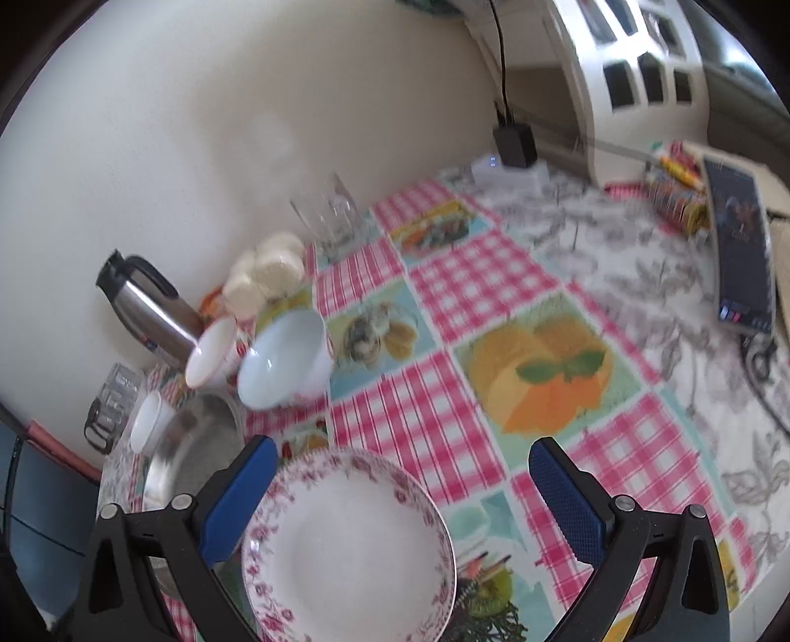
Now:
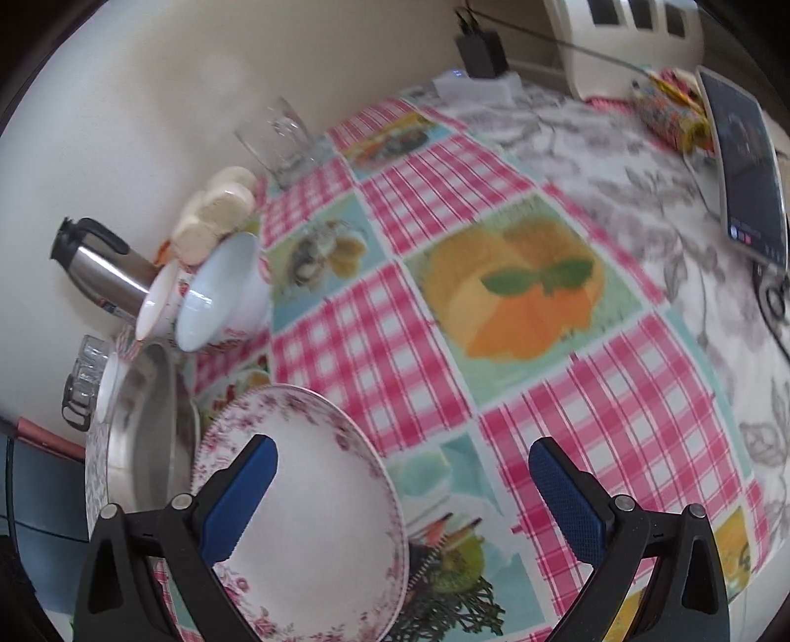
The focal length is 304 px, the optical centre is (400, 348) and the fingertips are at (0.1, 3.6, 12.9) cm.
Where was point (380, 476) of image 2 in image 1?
[435, 523]
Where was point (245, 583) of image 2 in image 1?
[290, 614]
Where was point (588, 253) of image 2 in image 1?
[600, 345]
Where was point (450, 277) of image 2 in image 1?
[490, 367]
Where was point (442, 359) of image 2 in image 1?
[483, 433]
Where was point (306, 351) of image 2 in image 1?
[364, 419]
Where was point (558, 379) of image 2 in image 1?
[573, 448]
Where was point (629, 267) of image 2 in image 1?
[633, 356]
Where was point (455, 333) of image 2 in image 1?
[494, 413]
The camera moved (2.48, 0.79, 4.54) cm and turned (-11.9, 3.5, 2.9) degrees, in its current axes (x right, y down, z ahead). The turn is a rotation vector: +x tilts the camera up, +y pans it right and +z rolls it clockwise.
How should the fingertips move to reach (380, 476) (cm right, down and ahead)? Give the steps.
Match in image 1: (435, 523)
Lens distortion: too large to triangulate
Estimated depth ≈ 13.4 cm
Right of the camera ≈ -0.9 cm
Down from the camera ≈ 6.0 cm
Offset = (right, down, depth) - fingertips = (-0.9, 6.0, 13.4) - (0.1, 3.6, 12.9) = (-1.0, 2.4, 0.5) cm
Would closing now pinch that exact spot? no
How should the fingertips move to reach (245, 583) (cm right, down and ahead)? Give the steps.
Match in image 1: (290, 614)
Lens distortion: too large to triangulate
Estimated depth ≈ 14.9 cm
Right of the camera ≈ -11.2 cm
Down from the camera ≈ 17.1 cm
Offset = (right, down, depth) - fingertips = (-11.2, 17.1, 14.9) - (0.1, 3.6, 12.9) = (-11.3, 13.5, 2.0) cm
Would closing now pinch that exact spot? no
